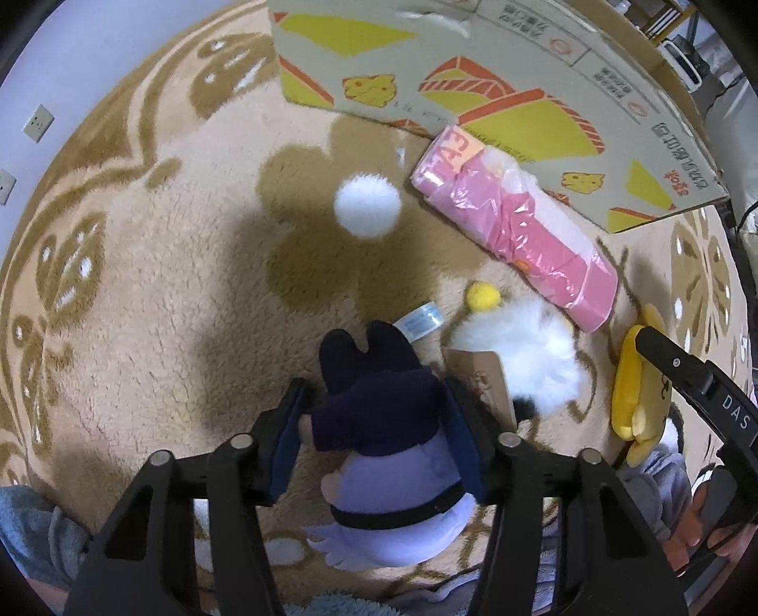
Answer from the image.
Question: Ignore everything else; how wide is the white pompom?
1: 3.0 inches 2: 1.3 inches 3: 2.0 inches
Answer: 2

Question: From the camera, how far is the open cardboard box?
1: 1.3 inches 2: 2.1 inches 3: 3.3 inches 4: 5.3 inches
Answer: 3

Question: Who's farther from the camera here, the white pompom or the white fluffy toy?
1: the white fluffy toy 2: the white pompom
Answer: 2

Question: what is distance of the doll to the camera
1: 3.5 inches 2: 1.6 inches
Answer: 1

